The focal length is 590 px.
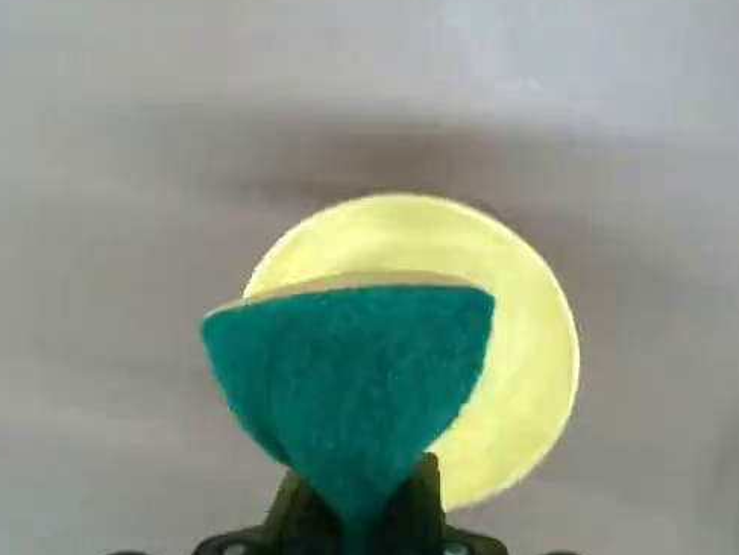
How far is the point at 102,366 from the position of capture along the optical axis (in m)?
0.272

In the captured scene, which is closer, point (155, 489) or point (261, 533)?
point (261, 533)

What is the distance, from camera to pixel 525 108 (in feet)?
0.700

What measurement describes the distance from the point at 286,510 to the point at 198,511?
0.642 ft

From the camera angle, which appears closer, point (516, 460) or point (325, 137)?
point (516, 460)

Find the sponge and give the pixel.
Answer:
(366, 370)

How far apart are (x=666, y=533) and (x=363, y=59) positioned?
242mm

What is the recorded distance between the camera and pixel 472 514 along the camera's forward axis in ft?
0.871

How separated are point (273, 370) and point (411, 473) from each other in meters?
0.038

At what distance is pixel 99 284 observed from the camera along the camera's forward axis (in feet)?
0.854

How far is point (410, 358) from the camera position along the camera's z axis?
0.403 ft

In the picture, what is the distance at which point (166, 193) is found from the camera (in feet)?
0.800

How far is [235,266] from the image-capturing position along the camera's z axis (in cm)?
24.8

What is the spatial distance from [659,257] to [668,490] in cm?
10.7

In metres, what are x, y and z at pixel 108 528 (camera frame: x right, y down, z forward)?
(-0.133, 0.128, 0.300)

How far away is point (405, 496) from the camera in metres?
0.121

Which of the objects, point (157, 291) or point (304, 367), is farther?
point (157, 291)

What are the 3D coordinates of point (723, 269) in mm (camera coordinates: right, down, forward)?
(136, -3, 218)
